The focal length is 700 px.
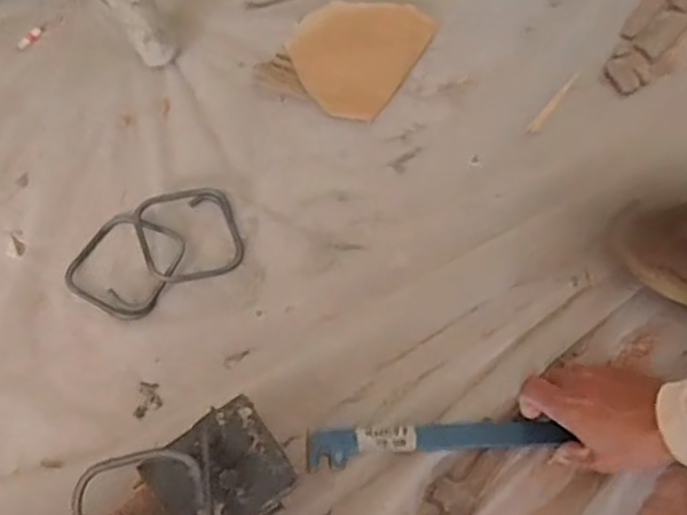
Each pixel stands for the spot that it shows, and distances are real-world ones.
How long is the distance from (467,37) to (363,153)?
8.08 inches

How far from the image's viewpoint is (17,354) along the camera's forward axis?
64.6 cm

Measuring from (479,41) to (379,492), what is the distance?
52.2 cm

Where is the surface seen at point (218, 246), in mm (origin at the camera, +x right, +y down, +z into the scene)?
(-125, -11, 692)

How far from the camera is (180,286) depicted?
66.9 centimetres

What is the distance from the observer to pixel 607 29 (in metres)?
0.848

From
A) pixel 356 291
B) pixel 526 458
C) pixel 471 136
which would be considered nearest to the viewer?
pixel 526 458

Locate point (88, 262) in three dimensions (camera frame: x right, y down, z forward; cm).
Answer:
(-25.1, 0.5, 68.4)

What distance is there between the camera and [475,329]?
666 millimetres

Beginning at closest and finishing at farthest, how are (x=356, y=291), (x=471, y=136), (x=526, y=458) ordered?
(x=526, y=458) → (x=356, y=291) → (x=471, y=136)

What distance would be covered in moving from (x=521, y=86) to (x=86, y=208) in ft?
1.625

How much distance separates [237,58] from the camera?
79.3 centimetres

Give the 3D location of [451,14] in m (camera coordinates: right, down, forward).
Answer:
(0.127, -0.286, 0.833)

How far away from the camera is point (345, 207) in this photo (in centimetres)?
71.6

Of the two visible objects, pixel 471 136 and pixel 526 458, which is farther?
pixel 471 136

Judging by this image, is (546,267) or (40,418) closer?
(40,418)

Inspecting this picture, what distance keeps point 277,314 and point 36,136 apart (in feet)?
1.093

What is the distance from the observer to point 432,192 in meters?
0.722

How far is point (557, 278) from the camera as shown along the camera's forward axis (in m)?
0.687

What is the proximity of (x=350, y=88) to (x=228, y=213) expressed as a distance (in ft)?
0.672

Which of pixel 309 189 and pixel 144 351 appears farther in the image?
pixel 309 189

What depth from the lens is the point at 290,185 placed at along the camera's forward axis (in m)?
0.728

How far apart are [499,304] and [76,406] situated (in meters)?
0.405
